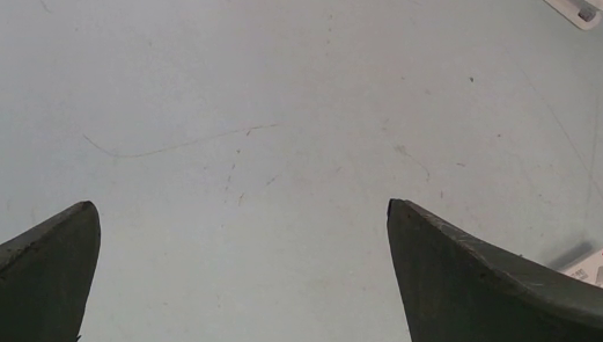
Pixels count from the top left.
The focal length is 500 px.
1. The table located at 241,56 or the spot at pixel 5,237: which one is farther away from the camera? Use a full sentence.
Out of the table located at 241,56 and the spot at pixel 5,237, the one further from the camera is the table located at 241,56.
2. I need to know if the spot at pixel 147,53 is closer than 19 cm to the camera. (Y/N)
N
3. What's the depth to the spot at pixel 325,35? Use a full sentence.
The depth at the spot at pixel 325,35 is 48.7 cm.
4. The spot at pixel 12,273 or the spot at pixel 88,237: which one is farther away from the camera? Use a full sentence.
Of the spot at pixel 12,273 and the spot at pixel 88,237, the more distant from the viewpoint is the spot at pixel 88,237.
